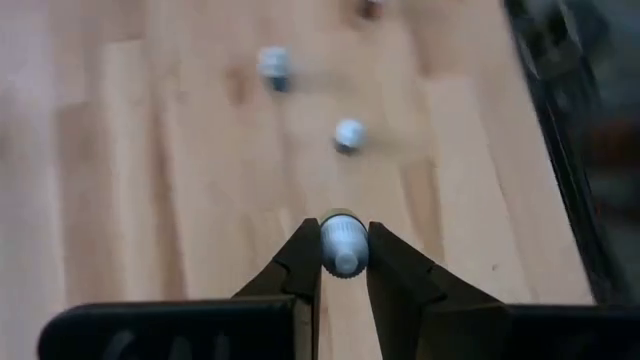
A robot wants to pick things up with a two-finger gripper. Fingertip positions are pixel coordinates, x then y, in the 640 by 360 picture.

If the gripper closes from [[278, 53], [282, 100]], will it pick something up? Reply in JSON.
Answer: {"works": true}

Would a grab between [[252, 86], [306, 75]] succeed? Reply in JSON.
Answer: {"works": true}

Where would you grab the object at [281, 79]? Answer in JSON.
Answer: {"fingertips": [[259, 67], [294, 89]]}

